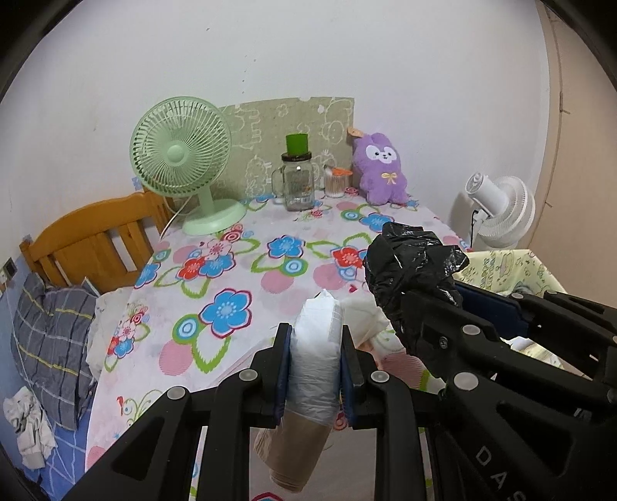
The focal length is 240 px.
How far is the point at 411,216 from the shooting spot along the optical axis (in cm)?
54.0

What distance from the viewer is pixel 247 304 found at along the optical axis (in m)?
0.343

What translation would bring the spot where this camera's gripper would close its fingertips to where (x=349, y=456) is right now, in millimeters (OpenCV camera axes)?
(38, 148, 47)

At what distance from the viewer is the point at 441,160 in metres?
0.683

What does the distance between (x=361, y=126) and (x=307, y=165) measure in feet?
0.803

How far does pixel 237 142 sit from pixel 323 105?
259mm

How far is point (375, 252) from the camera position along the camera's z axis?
135 mm

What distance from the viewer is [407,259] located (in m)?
0.114

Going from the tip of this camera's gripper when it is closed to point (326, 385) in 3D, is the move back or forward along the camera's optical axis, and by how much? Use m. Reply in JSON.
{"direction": "back", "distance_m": 0.044}

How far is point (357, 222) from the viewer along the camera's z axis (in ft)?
1.708

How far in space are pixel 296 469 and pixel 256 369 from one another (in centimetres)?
5.4

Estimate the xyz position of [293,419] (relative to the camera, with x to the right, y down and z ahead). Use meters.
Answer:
(-0.007, 0.060, 0.082)

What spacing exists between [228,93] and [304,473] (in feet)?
2.335

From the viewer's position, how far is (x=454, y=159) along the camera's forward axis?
68.6cm

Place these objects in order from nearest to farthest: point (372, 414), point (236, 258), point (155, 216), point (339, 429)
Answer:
point (372, 414) → point (339, 429) → point (236, 258) → point (155, 216)

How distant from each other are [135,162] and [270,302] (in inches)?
15.65

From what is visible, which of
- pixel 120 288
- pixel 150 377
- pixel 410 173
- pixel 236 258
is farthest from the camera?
pixel 410 173

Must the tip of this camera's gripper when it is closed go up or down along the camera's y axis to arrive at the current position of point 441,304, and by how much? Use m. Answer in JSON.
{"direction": "up", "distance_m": 0.019}

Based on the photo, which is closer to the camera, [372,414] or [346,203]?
[372,414]

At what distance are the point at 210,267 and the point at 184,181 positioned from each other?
0.599 feet

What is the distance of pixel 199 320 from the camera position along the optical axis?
32.1 centimetres

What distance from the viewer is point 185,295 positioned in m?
0.362

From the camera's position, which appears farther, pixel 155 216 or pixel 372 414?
pixel 155 216

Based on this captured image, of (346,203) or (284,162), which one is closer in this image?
(284,162)

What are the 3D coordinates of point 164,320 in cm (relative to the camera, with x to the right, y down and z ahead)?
(-23.2, 8.1, 31.9)

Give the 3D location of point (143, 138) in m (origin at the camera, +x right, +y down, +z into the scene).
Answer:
(-0.319, -0.250, 0.317)

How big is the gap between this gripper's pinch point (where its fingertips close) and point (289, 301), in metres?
0.218
